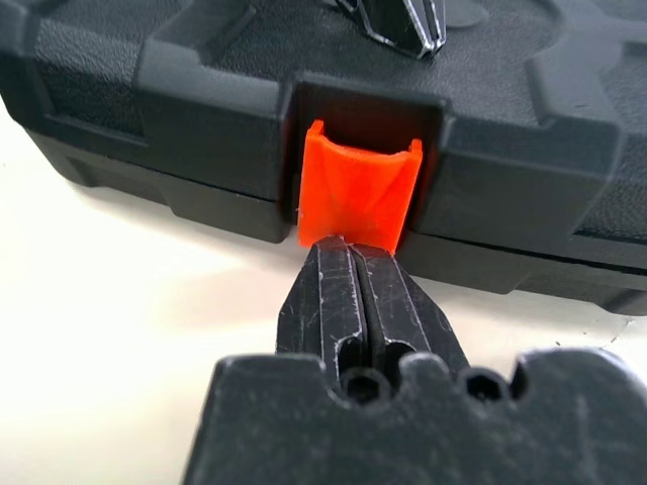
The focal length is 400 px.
[INFO] point (315, 233) z-depth: 10.6 centimeters.
[INFO] point (315, 233) / point (109, 345) distance: 6.7 centimeters.
[INFO] point (333, 172) or point (489, 286) farther away: Point (489, 286).
[INFO] distance camera to point (171, 74): 10.0 centimeters.
[INFO] point (109, 345) distance from viewpoint: 11.2 centimeters.
[INFO] camera depth of point (518, 185): 9.0 centimeters.
[INFO] camera-to-point (55, 302) distance: 12.0 centimeters.
[INFO] range point (333, 172) to point (518, 185): 4.2 centimeters.
